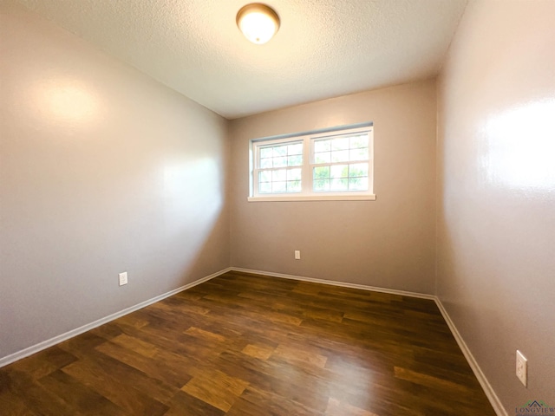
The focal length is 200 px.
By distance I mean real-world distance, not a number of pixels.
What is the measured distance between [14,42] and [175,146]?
1295 millimetres

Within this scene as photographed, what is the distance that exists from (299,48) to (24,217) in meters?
2.52

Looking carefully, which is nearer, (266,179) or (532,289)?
(532,289)

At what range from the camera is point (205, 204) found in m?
2.96

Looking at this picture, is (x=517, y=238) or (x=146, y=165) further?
(x=146, y=165)

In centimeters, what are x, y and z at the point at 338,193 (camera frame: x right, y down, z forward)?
(84, -20, 278)

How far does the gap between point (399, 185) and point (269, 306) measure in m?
2.04

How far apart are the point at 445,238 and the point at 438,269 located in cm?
47

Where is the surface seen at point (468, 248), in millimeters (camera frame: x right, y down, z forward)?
(1315, 277, 1391)

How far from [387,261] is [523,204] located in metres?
1.78

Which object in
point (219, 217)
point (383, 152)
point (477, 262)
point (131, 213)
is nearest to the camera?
point (477, 262)

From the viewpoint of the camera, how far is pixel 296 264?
296 centimetres

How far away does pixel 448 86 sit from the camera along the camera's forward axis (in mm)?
1828

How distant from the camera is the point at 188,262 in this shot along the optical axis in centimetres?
270

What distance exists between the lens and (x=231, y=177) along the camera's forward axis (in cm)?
341

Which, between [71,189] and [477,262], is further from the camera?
[71,189]

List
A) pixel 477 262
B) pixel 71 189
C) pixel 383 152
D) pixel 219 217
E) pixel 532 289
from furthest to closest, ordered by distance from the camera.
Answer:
pixel 219 217, pixel 383 152, pixel 71 189, pixel 477 262, pixel 532 289

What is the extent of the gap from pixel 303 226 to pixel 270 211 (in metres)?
0.57

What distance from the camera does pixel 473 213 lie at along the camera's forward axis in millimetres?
1316

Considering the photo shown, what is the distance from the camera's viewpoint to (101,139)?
1.83 metres

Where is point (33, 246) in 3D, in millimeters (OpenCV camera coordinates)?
(-1766, 279, 1463)

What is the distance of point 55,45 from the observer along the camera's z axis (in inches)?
61.8

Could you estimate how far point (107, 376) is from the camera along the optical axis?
4.09 feet
